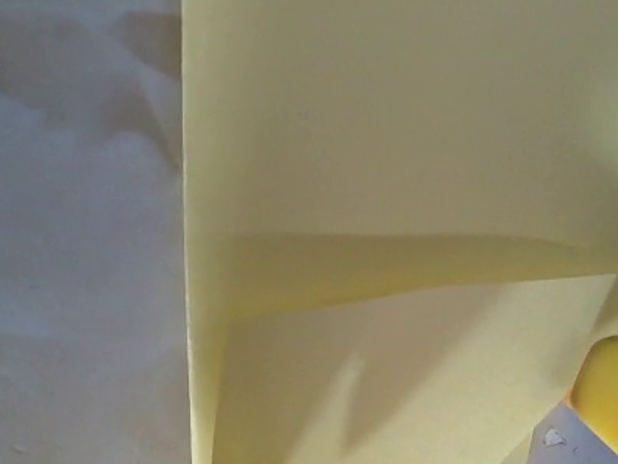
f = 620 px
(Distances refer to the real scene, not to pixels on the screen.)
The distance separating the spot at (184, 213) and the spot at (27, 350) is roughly 3 cm.
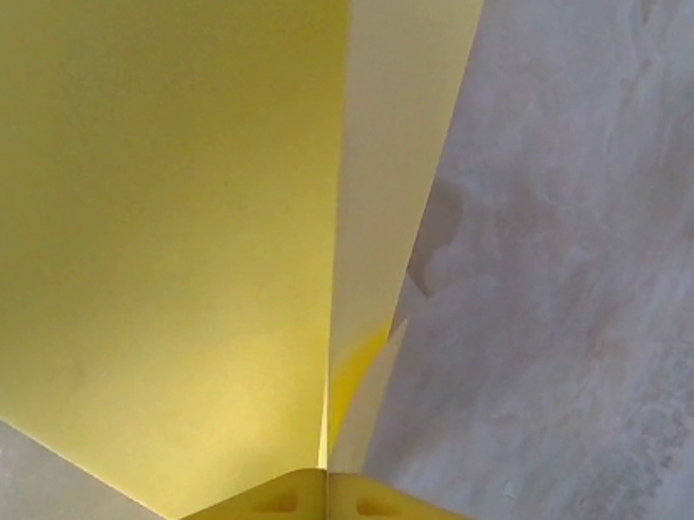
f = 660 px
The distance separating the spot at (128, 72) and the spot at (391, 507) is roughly 7 cm.
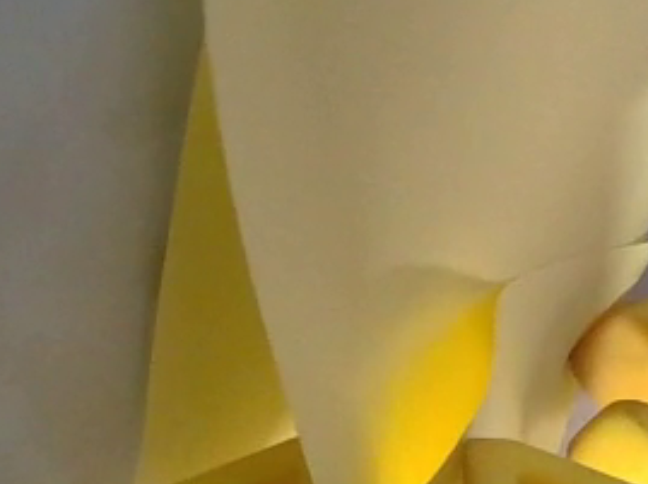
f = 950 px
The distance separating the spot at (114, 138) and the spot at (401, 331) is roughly 4 cm.
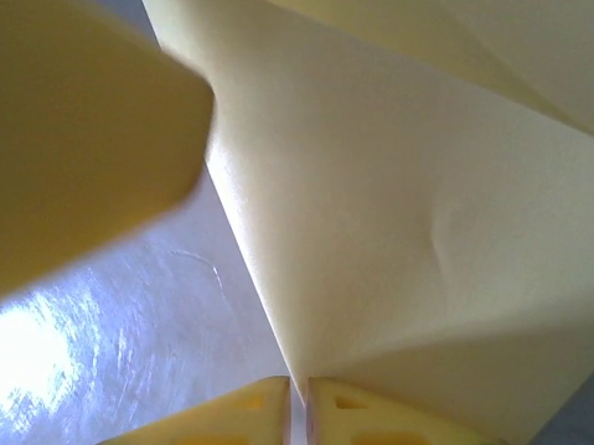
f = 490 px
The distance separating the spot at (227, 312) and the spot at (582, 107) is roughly 7 cm.
